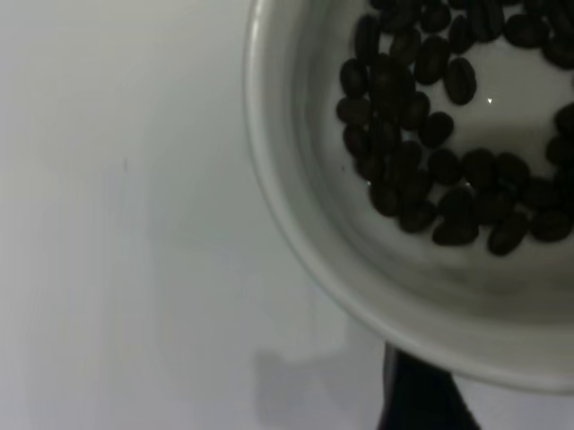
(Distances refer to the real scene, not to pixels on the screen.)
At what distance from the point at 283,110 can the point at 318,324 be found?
0.242ft

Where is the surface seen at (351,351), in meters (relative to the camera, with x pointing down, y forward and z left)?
(0.044, 0.187, -0.020)

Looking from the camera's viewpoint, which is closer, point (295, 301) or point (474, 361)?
point (474, 361)

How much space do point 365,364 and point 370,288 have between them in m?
0.035

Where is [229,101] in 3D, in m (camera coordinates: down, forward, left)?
(-0.041, 0.185, 0.022)

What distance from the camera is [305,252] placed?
6.63 inches

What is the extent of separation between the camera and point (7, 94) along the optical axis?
20.6cm

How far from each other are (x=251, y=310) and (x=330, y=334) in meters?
0.029

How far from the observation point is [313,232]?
0.168m

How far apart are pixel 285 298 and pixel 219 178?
0.156 ft

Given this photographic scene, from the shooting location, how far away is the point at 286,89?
16.5 centimetres

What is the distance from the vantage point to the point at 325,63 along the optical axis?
0.174m

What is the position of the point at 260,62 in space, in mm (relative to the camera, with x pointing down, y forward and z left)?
(-48, 166, 10)

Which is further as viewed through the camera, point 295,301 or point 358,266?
point 295,301

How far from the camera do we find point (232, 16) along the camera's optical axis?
0.182 metres

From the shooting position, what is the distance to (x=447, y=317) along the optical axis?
0.163 m

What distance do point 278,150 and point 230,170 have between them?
0.027 m

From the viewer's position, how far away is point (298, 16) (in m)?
0.161

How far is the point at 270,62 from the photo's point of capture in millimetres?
165
